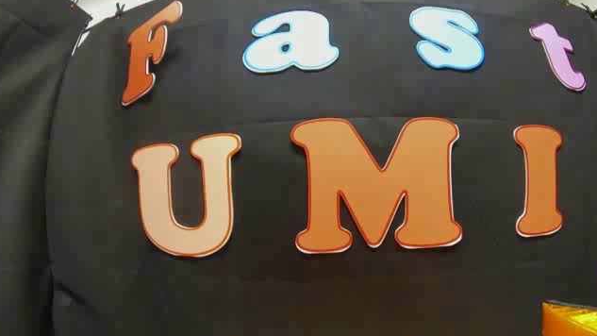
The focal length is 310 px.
The spot at column 270, row 174 — depth?
A) 1462 mm
B) 321 mm
C) 3120 mm
D) 685 mm
D

Depth-wise, the spot at column 340, row 89 or the spot at column 422, row 282: which comes first?
A) the spot at column 422, row 282
B) the spot at column 340, row 89
A

what's the real distance the spot at column 262, row 335 to the spot at column 422, row 282
A) 415 mm
B) 791 mm
A

Can you tell how far the spot at column 472, row 335 is from the camera?
A) 1132 mm
B) 570 mm
B

what is distance of the spot at column 106, row 243 to the camera
A) 665 mm
B) 472 mm
A

What's the camera's distance to the spot at column 262, row 335?
A) 623 mm
B) 1293 mm
C) 300 mm
D) 144 mm
A

i need the depth for the spot at column 471, row 142
A) 310 mm
B) 654 mm
B

